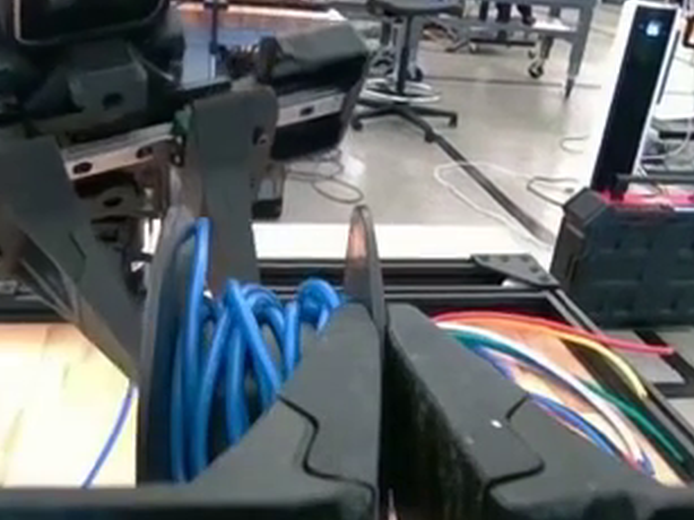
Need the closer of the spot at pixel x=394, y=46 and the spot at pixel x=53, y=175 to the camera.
The spot at pixel x=53, y=175.
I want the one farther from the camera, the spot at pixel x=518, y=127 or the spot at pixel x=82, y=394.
The spot at pixel x=518, y=127.
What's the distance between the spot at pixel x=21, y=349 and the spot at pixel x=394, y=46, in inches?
146.4 inches.
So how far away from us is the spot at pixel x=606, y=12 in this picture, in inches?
192.5 inches.
